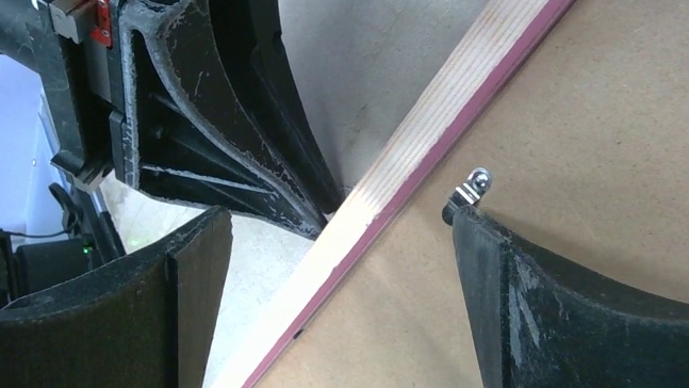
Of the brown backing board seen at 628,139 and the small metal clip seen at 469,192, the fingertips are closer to the small metal clip.
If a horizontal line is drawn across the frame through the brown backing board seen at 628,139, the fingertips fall below it.
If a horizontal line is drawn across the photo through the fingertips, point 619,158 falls above it.
